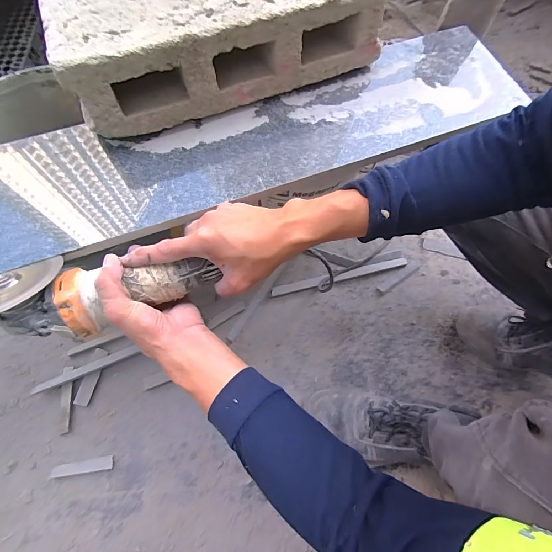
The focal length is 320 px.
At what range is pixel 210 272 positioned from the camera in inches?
14.17

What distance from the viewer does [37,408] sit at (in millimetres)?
597

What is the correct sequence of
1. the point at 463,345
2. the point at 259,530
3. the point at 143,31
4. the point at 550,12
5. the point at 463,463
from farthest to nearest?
the point at 550,12
the point at 463,345
the point at 259,530
the point at 143,31
the point at 463,463

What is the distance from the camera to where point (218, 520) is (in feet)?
1.78

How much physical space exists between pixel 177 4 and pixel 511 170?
391 millimetres

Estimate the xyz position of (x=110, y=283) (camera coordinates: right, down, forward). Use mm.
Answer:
(-167, 8, 321)

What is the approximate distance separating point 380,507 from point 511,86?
0.56 metres

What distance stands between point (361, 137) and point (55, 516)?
77.3 cm

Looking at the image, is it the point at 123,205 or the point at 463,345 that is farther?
the point at 463,345

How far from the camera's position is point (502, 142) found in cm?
27.2

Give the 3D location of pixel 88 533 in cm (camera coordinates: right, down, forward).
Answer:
(-31.2, 42.9, 53.1)

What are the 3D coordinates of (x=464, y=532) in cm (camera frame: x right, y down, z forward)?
(11.0, 14.9, 18.6)

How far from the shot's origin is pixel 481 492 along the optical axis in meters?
0.23

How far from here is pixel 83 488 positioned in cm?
55.6

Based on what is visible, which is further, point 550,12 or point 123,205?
point 550,12

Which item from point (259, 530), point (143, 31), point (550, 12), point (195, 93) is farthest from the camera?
point (550, 12)

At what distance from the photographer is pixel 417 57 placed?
0.47m

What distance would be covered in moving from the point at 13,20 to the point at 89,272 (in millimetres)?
958

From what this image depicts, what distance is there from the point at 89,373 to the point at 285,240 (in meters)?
0.52

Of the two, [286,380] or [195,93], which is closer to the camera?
[195,93]

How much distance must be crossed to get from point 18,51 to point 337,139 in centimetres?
89.9

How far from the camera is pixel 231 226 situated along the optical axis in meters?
0.33

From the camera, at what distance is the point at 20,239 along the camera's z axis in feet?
1.16
